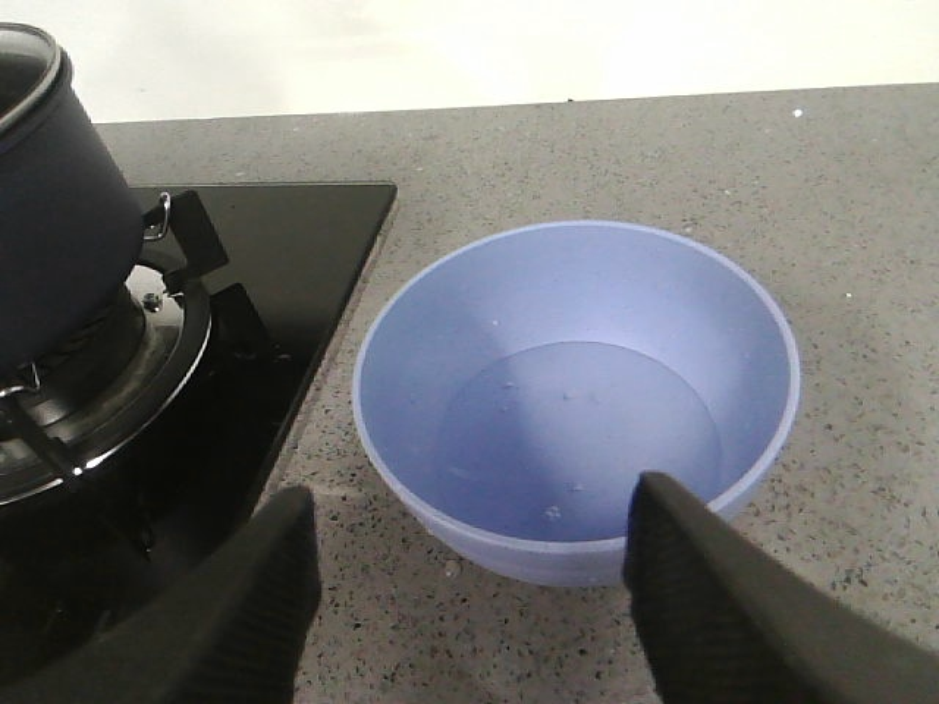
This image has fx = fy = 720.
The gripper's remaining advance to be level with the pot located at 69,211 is 0.192m.
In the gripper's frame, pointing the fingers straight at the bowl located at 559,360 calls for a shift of 0.040m right and 0.052m down.
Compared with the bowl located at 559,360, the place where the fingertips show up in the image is lower.
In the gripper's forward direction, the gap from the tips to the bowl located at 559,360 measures 0.198m.
